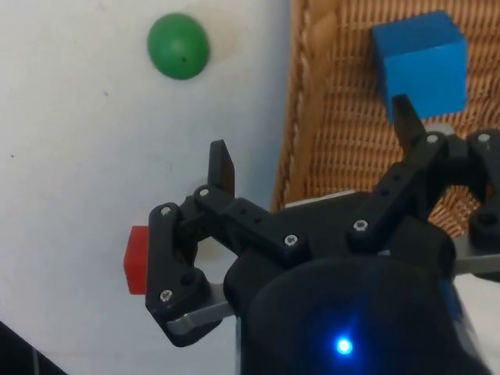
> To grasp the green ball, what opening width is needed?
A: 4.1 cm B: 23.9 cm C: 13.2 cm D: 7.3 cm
A
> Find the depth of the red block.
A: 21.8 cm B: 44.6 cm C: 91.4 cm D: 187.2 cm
B
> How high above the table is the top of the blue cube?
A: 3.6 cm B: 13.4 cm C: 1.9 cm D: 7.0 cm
D
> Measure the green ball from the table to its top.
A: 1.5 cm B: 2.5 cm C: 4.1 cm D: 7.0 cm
C
